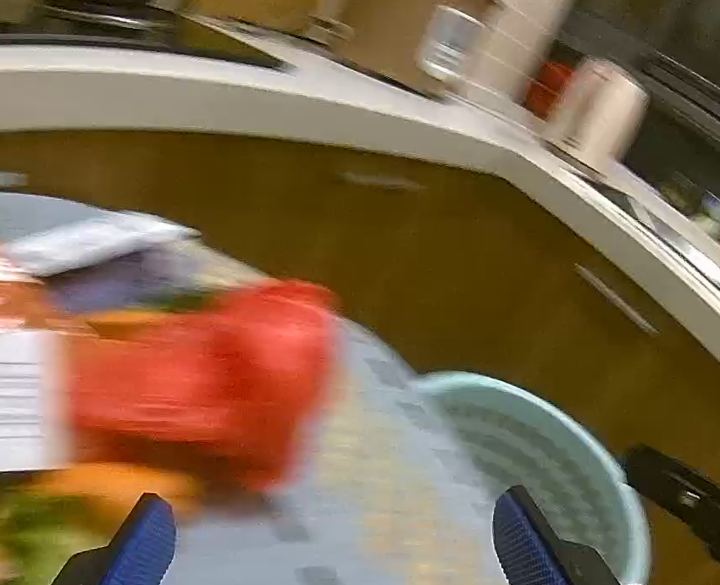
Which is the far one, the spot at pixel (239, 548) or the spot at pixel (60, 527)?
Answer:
The spot at pixel (239, 548)
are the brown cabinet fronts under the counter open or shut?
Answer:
The ones in view are shut.
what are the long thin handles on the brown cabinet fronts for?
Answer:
They're for pulling the cabinet doors or drawers open.
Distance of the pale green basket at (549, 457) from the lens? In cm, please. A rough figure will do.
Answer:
52 centimetres
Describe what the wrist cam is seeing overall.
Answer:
A blurry, tilted view of a kitchen, with a rounded table in front holding a red bag-like item, some orange and green items and what look like papers or packets. Behind it are brown cabinets under a white countertop with a few things on top. Two blue-padded gripper fingers show at the bottom edge.
